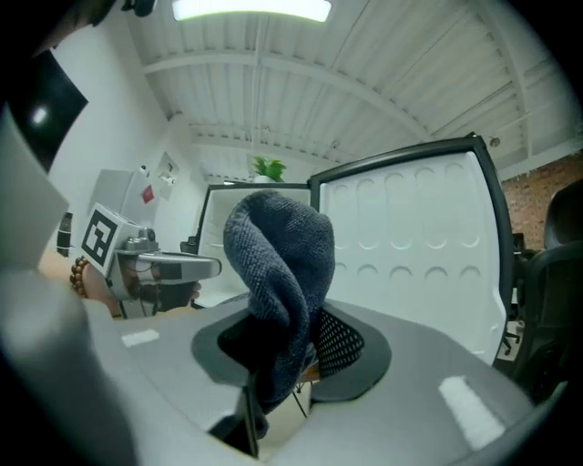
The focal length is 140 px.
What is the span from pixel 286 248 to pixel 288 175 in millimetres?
3590

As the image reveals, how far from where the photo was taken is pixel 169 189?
1760mm

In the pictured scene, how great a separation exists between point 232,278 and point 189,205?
2.732m

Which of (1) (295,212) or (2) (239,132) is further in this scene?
(2) (239,132)

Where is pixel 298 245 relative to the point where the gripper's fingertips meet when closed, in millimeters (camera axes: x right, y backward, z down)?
(10, 27, -44)

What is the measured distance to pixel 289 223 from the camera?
0.078 metres

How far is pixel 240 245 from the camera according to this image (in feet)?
0.208

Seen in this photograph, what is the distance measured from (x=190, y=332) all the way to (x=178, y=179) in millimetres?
2895

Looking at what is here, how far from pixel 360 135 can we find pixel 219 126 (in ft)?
7.895

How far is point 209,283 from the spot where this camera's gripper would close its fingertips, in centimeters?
52.3

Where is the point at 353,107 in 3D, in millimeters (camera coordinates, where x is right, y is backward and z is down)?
(816, -1405, -1655)

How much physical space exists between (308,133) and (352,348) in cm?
258.5

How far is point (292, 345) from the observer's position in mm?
69

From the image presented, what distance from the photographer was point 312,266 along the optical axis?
82mm

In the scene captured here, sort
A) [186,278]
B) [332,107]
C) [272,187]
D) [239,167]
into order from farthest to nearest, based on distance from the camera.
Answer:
[239,167] > [332,107] > [272,187] > [186,278]

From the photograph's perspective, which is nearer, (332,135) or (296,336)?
(296,336)

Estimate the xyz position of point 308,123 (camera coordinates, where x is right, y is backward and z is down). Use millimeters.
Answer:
(230, -1811, -1653)

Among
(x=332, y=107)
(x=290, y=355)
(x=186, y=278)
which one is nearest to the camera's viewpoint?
(x=290, y=355)

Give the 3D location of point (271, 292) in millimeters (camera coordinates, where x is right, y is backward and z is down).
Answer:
(-11, -64, 31)

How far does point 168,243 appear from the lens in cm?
188.1

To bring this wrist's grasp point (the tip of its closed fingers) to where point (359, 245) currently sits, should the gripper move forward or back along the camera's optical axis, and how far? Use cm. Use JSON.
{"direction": "forward", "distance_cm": 13.9}

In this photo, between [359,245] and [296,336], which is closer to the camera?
[296,336]

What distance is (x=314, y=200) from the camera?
1.133ft

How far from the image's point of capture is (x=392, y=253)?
7.70 inches

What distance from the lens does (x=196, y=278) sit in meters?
0.146

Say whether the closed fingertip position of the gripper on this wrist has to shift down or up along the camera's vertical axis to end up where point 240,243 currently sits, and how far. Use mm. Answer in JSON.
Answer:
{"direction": "up", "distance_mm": 47}

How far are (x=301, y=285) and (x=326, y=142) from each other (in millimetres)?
2675
